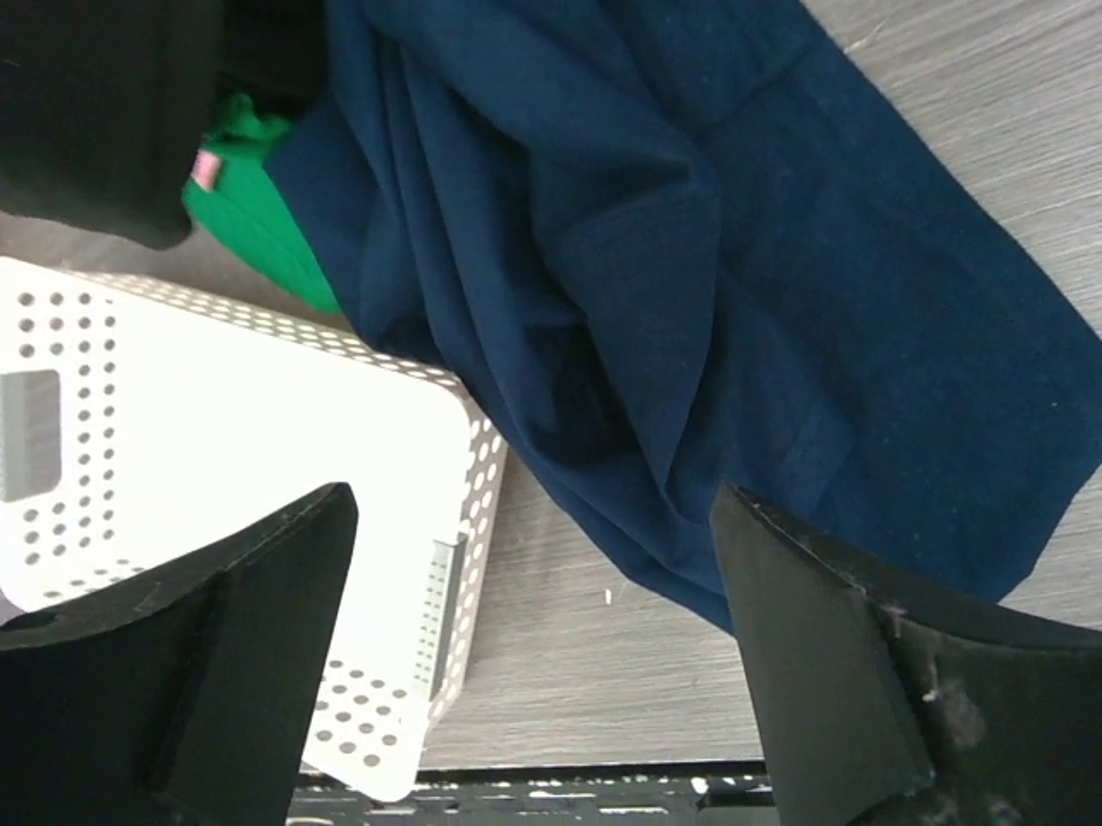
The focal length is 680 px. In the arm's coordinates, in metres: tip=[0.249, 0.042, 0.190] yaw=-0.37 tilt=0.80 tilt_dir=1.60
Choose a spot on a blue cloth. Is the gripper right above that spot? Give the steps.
Blue cloth: at (675, 241)
Spot straight below the gripper: (659, 418)
Error right in the picture ≈ 0.010 m
Error up in the picture ≈ 0.065 m
Picture right, in the arm's axes = (cos(yaw), sin(yaw)) = (cos(-0.37), sin(-0.37)) = (0.932, -0.362)
Picture up, in the arm's axes = (-sin(yaw), cos(yaw)) = (0.362, 0.932)
Move = error right × picture right + error up × picture up = 0.010 × (0.932, -0.362) + 0.065 × (0.362, 0.932) = (0.033, 0.057) m
New position = tip + move = (0.249, 0.042) + (0.033, 0.057) = (0.282, 0.099) m
Length of the move = √(0.033² + 0.057²) = 0.066 m
Lined up (within 0.02 m)? 0.066 ≥ 0.02, so no
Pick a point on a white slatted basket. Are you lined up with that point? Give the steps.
White slatted basket: at (169, 412)
Spot straight below the gripper: (659, 418)
Error right in the picture ≈ -0.324 m
Error up in the picture ≈ -0.019 m
Picture right, in the arm's axes = (cos(yaw), sin(yaw)) = (cos(-0.37), sin(-0.37)) = (0.932, -0.362)
Picture up, in the arm's axes = (-sin(yaw), cos(yaw)) = (0.362, 0.932)
Move = error right × picture right + error up × picture up = -0.324 × (0.932, -0.362) + (-0.019) × (0.362, 0.932) = (-0.309, 0.100) m
New position = tip + move = (0.249, 0.042) + (-0.309, 0.100) = (-0.060, 0.142) m
Length of the move = √((-0.309)² + 0.100²) = 0.325 m
Lined up (within 0.02 m)? 0.325 ≥ 0.02, so no
